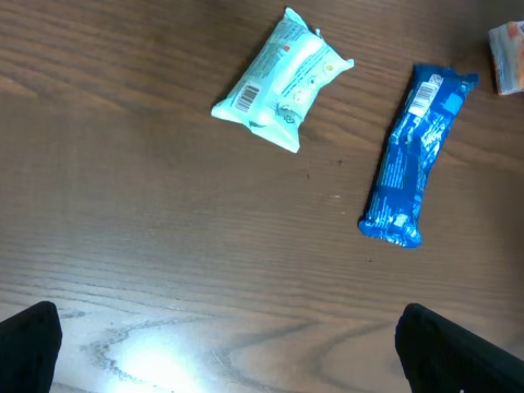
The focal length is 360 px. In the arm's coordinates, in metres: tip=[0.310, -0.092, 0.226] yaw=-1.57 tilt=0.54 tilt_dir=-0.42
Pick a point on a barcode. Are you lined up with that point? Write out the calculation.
Barcode: pixel (247, 97)
Spot straight below the gripper: (165, 241)
Offset right in the picture ~ 0.067 m
Offset up in the picture ~ 0.128 m
Picture right, in the arm's axes = (cos(yaw), sin(yaw)) = (cos(-1.57), sin(-1.57)) = (0.001, -1.000)
Picture up, in the arm's axes = (-sin(yaw), cos(yaw)) = (1.000, 0.001)
Move = offset right * picture right + offset up * picture up = 0.067 * (0.001, -1.000) + 0.128 * (1.000, 0.001) = (0.128, -0.067) m
New position = tip + move = (0.310, -0.092) + (0.128, -0.067) = (0.438, -0.159) m
Distance to move = sqrt(0.128**2 + (-0.067)**2) = 0.144 m
Lined up (within 0.02 m)? 0.144 >= 0.02, so no
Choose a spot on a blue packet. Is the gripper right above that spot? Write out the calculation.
Blue packet: pixel (440, 88)
Spot straight below the gripper: (165, 241)
Offset right in the picture ~ 0.266 m
Offset up in the picture ~ 0.152 m
Picture right, in the arm's axes = (cos(yaw), sin(yaw)) = (cos(-1.57), sin(-1.57)) = (0.001, -1.000)
Picture up, in the arm's axes = (-sin(yaw), cos(yaw)) = (1.000, 0.001)
Move = offset right * picture right + offset up * picture up = 0.266 * (0.001, -1.000) + 0.152 * (1.000, 0.001) = (0.152, -0.266) m
New position = tip + move = (0.310, -0.092) + (0.152, -0.266) = (0.462, -0.358) m
Distance to move = sqrt(0.152**2 + (-0.266)**2) = 0.306 m
Lined up (within 0.02 m)? 0.306 >= 0.02, so no
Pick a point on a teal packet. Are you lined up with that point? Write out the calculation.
Teal packet: pixel (297, 64)
Spot straight below the gripper: (165, 241)
Offset right in the picture ~ 0.112 m
Offset up in the picture ~ 0.160 m
Picture right, in the arm's axes = (cos(yaw), sin(yaw)) = (cos(-1.57), sin(-1.57)) = (0.001, -1.000)
Picture up, in the arm's axes = (-sin(yaw), cos(yaw)) = (1.000, 0.001)
Move = offset right * picture right + offset up * picture up = 0.112 * (0.001, -1.000) + 0.160 * (1.000, 0.001) = (0.160, -0.112) m
New position = tip + move = (0.310, -0.092) + (0.160, -0.112) = (0.470, -0.204) m
Distance to move = sqrt(0.160**2 + (-0.112)**2) = 0.195 m
Lined up (within 0.02 m)? 0.195 >= 0.02, so no
